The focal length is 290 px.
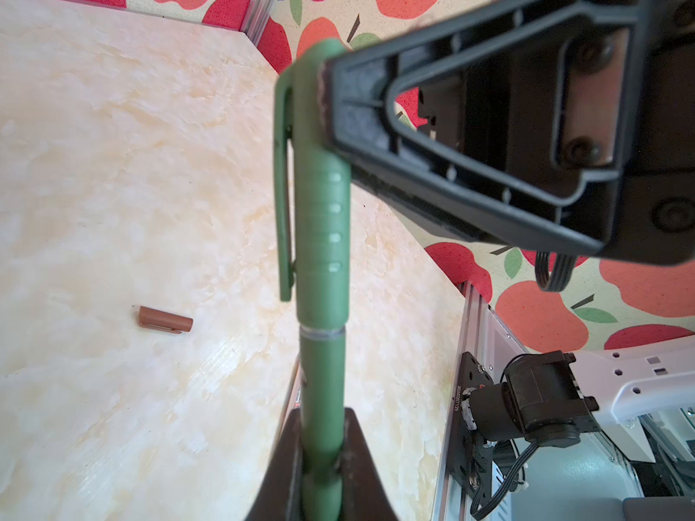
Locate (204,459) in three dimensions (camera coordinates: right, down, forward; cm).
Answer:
(-10.8, 14.0, 21.3)

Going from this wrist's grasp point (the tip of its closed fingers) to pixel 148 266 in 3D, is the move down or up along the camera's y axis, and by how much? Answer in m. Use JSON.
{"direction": "up", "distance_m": 0.043}

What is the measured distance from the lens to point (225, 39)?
53.1 cm

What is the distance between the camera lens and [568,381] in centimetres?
36.4

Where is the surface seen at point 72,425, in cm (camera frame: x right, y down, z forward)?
(-17.6, 9.9, 17.3)

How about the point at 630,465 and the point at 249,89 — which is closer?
the point at 249,89

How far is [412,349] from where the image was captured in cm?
44.3

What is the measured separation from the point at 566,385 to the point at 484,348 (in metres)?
0.228

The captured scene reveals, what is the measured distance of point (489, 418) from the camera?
40.9cm

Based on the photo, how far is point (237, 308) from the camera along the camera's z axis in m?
0.288

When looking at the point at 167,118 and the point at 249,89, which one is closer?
the point at 167,118

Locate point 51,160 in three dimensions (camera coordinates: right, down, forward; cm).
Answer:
(-26.4, -8.3, 23.4)

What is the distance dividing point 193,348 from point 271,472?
21.2 centimetres

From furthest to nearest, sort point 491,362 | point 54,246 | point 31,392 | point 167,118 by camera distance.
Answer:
1. point 491,362
2. point 167,118
3. point 54,246
4. point 31,392

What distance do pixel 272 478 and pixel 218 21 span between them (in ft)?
2.494

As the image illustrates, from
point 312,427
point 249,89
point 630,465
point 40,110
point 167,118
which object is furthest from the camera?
point 630,465

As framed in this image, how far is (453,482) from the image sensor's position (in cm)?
37.0

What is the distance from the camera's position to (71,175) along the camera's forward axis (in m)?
0.240

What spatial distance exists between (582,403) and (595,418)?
0.056ft

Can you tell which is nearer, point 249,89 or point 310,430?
point 310,430

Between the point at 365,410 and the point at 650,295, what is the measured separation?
595 millimetres

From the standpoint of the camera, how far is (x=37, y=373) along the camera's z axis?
0.172 m

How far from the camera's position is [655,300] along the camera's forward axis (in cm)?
58.9

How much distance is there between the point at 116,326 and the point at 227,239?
0.136 metres

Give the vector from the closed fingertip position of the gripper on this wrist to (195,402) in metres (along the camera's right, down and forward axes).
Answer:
(-0.113, 0.058, 0.130)

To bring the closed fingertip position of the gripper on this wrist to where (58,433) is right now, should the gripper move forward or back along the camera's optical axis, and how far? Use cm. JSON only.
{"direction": "forward", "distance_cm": 7.1}

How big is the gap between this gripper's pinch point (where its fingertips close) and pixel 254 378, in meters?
0.195
